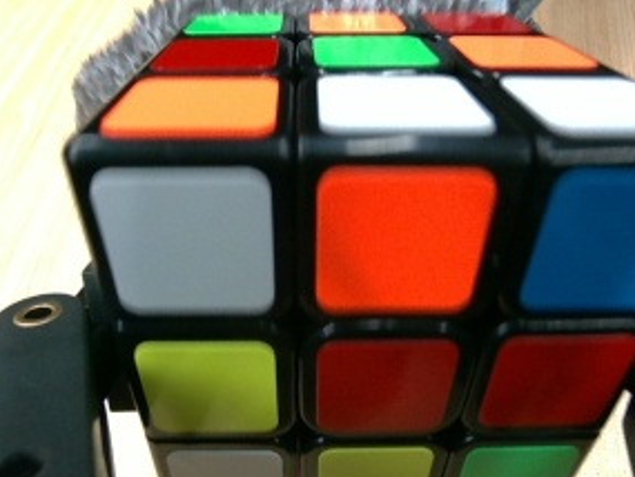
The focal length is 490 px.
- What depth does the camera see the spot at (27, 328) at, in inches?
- about 2.7 inches
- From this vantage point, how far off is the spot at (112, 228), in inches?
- about 2.1 inches
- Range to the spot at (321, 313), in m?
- about 0.060 metres
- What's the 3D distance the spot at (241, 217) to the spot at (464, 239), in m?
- about 0.025 metres
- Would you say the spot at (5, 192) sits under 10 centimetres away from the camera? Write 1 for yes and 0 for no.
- 0
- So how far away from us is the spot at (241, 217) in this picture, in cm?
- about 5.2 centimetres
